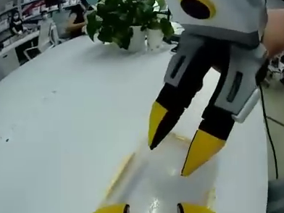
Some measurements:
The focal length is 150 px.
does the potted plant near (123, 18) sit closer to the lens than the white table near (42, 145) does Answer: no
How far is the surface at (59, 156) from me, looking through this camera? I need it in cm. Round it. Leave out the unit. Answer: 26
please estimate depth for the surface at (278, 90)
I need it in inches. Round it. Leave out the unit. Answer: 86
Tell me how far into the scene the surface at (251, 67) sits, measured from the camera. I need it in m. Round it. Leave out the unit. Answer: 0.10
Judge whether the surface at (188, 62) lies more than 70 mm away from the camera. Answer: yes
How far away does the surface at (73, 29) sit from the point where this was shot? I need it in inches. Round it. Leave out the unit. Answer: 52
